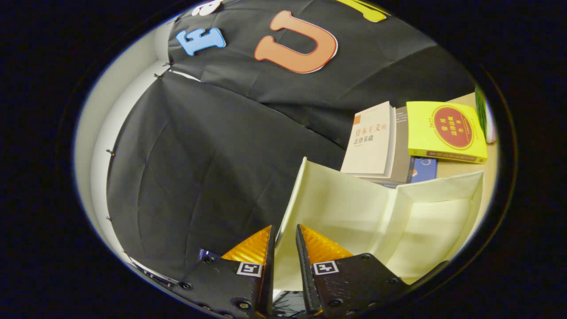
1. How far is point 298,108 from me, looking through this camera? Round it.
66 cm
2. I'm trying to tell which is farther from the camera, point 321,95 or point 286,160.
point 286,160
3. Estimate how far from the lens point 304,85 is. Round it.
50 cm
